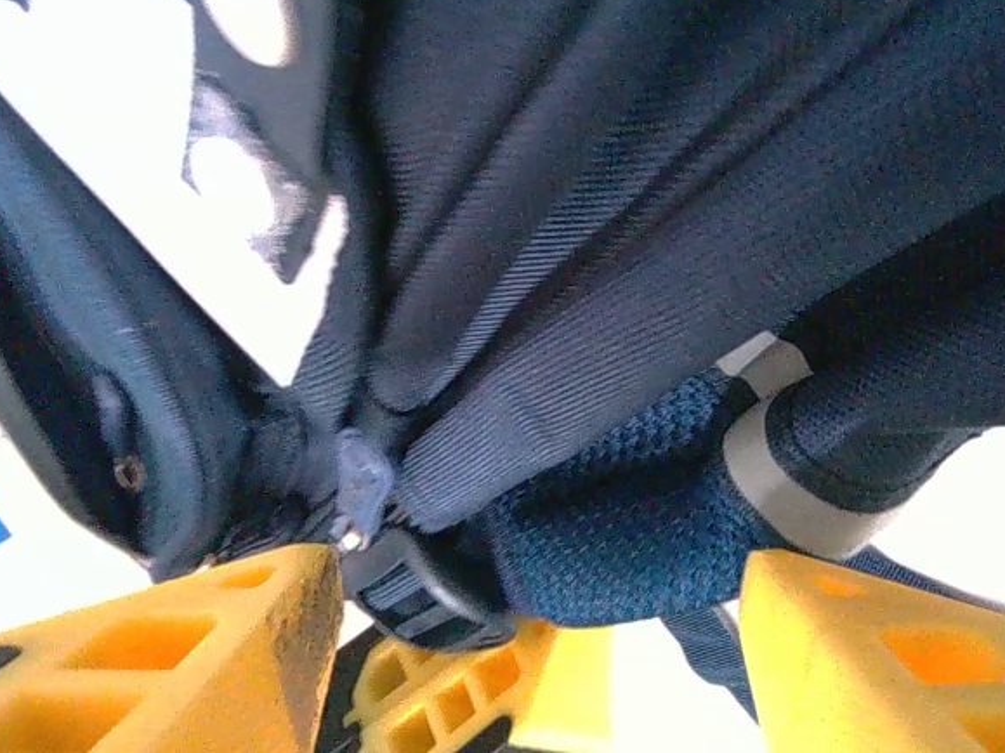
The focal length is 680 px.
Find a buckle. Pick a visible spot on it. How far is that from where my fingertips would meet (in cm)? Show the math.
Where the fingertips would meet: pixel (542, 580), depth ~ 9.4 cm
Buckle: pixel (438, 604), depth ~ 14.8 cm
Ahead = object depth - fingertip depth = 14.8 - 9.4 = 5.4 cm
Right of the fingertips ~ -2.2 cm
Down from the fingertips ~ 2.5 cm
Straight-line distance = sqrt(ahead**2 + right**2 + down**2) = sqrt(5.4**2 + (-2.2)**2 + 2.5**2) = 6.3 cm
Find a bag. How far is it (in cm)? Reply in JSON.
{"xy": [596, 259], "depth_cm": 8.4}
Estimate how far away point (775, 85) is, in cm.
6.5
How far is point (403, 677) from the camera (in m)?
0.17
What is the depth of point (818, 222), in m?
0.07
